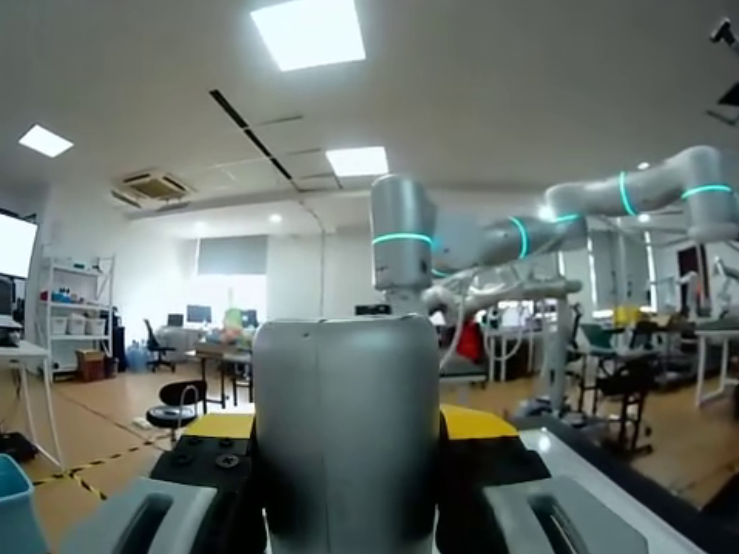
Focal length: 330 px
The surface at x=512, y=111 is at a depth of 231.2 cm.
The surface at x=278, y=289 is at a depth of 500.1 cm.
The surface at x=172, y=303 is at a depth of 506.7 cm.
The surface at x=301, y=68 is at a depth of 186.7 cm.
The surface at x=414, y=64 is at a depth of 186.3 cm.
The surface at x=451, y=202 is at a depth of 408.3 cm.
